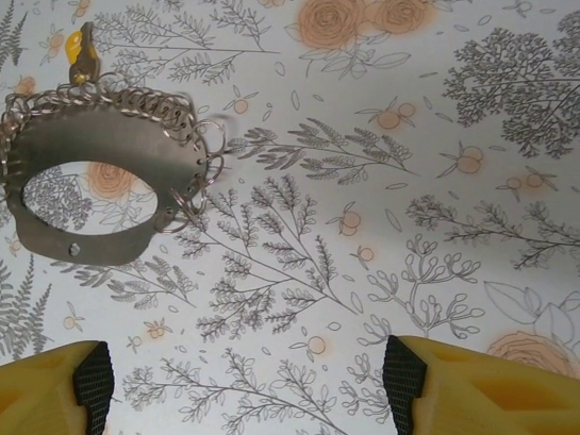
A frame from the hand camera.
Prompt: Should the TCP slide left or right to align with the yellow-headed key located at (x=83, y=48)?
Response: Should be left.

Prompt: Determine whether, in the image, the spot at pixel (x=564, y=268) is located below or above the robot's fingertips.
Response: In the image, the spot at pixel (x=564, y=268) is above the robot's fingertips.

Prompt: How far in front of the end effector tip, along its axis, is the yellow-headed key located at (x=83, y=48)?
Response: Close to 10.4 in.

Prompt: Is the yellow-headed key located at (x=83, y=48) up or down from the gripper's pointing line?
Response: Move the gripper up.

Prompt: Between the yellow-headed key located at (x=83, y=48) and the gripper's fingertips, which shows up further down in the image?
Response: The gripper's fingertips are further down in the image.

